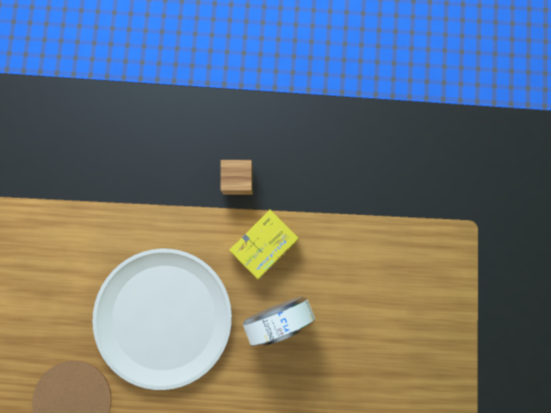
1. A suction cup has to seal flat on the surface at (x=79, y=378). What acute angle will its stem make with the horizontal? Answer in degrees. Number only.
90
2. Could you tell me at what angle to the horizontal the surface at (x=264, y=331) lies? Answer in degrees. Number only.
26
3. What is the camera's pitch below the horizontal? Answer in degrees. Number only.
83
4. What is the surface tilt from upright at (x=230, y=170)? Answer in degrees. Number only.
90
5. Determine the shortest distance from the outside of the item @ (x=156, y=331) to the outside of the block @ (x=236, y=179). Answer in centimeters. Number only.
9
